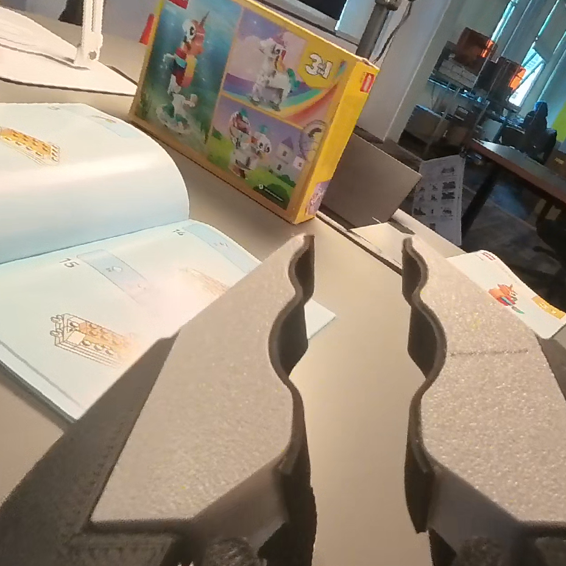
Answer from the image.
Operator: Seen from the camera, which is farther off, the spot at pixel (449, 292) or the spot at pixel (399, 312)?
a: the spot at pixel (399, 312)
b: the spot at pixel (449, 292)
Robot: a: the spot at pixel (399, 312)
Operator: Seen from the camera, which is farther off, the spot at pixel (30, 268) or the spot at pixel (226, 208)?
a: the spot at pixel (226, 208)
b: the spot at pixel (30, 268)
Robot: a: the spot at pixel (226, 208)
Operator: Seen from the camera, which is farther off, the spot at pixel (452, 189) or the spot at pixel (303, 517)?
a: the spot at pixel (452, 189)
b: the spot at pixel (303, 517)
Robot: a: the spot at pixel (452, 189)
Operator: What's the camera's distance to the spot at pixel (364, 438)?
a: 16.3 cm
b: 23.7 cm
Robot: b: 23.7 cm
Operator: How far from the spot at pixel (226, 208) is the spot at pixel (30, 268)?
a: 80.7 cm
b: 17.6 cm
c: 37.7 cm
d: 8.2 cm
Robot: b: 17.6 cm
